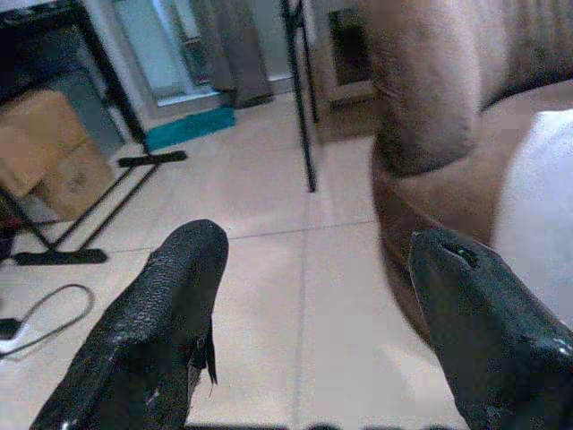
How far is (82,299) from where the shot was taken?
3.382 feet

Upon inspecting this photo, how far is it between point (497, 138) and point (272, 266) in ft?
2.007

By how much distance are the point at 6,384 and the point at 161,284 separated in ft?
3.580

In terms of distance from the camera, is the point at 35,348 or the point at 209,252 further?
the point at 35,348

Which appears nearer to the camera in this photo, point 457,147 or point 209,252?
point 209,252

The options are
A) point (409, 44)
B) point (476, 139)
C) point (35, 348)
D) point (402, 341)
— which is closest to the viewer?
point (409, 44)

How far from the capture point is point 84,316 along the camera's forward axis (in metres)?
0.974

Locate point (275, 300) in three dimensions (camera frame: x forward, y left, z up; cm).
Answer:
(88.4, 4.0, -20.6)

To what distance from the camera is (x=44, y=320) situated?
99.9cm

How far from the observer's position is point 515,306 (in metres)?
0.063

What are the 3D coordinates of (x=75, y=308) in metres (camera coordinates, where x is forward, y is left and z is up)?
(1.007, 0.604, -0.259)

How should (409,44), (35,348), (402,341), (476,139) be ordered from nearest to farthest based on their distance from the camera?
(409,44)
(476,139)
(402,341)
(35,348)

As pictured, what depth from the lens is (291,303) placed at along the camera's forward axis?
0.868 meters

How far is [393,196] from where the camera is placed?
0.585 metres

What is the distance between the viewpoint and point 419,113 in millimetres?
486

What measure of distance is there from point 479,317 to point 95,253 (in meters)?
1.264

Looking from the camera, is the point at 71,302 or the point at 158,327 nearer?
the point at 158,327

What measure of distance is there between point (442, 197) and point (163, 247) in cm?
48.5

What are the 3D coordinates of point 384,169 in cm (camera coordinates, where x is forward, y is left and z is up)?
(61.2, -15.6, 7.7)

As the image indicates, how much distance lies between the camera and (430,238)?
89mm

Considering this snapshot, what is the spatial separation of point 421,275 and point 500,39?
714mm

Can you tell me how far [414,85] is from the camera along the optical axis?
0.470 metres

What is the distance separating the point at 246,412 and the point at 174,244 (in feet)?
2.358
